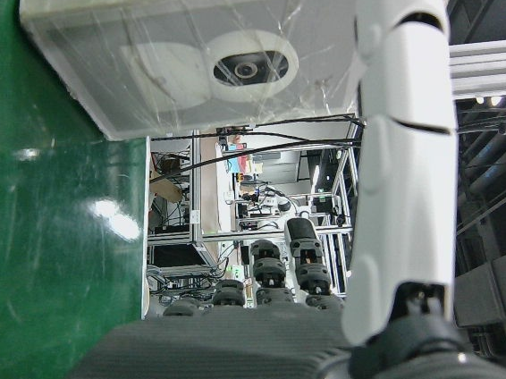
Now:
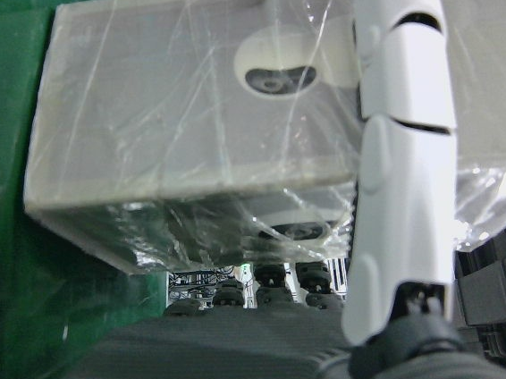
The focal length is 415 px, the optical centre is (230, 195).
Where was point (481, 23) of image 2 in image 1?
hidden
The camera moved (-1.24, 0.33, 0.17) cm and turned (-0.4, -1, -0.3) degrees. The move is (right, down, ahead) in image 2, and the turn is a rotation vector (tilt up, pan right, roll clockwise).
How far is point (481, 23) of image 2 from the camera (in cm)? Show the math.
In image 1: hidden, so can't triangulate
Estimated depth ≈ 10.0 cm
